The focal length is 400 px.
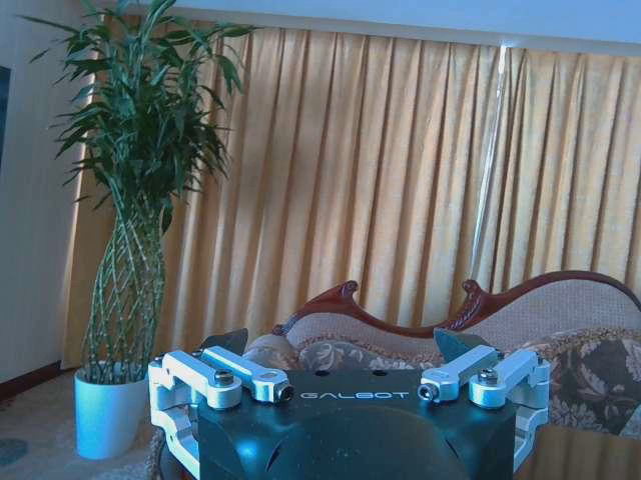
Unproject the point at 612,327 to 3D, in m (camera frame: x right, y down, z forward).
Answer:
(1.171, 0.332, 1.576)

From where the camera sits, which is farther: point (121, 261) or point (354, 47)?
point (354, 47)

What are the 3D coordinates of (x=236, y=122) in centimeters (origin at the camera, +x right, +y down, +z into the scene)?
(-53.2, -77.0, 246.3)

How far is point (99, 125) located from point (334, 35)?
148.7cm

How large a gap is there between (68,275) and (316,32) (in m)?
2.19

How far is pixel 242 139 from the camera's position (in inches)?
96.92

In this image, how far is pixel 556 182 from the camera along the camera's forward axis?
234.7cm

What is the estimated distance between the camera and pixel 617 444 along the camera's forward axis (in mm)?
619

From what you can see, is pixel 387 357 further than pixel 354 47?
No

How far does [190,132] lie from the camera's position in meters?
1.78

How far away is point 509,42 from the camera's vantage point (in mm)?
2287

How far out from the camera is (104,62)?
1.65 metres

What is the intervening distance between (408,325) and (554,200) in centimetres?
115.4

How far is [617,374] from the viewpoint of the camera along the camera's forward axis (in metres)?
1.49

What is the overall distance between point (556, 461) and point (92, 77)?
2719 mm

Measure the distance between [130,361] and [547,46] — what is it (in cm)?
283.6

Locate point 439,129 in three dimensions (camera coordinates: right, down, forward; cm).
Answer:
(70.6, -69.9, 236.8)

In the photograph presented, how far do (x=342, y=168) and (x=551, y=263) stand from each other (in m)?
1.38

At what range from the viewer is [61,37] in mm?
2213

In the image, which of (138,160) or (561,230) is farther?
(561,230)

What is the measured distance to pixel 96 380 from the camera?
1.76 metres
